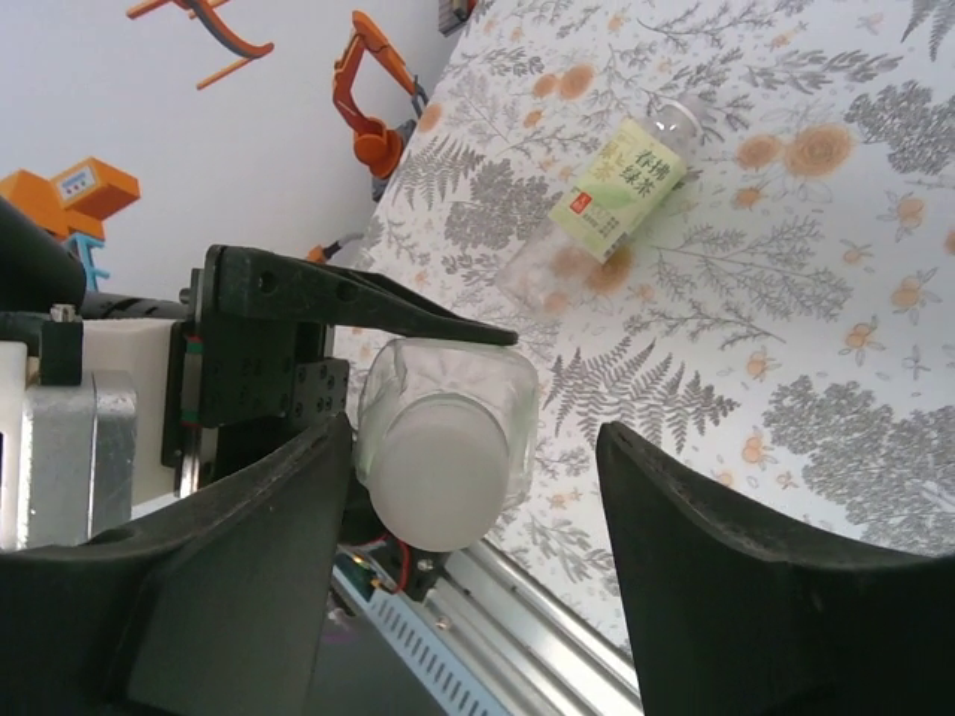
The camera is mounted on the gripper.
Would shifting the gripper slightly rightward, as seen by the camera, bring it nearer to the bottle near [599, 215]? Yes.
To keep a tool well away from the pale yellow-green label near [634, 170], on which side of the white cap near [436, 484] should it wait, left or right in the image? Left.
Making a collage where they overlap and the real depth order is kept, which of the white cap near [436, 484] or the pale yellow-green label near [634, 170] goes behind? The pale yellow-green label.
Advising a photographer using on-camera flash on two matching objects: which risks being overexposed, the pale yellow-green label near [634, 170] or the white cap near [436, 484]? The white cap.
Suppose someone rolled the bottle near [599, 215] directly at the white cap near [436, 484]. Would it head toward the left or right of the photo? Left.
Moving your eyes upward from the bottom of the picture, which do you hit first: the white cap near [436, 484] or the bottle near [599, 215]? The white cap.
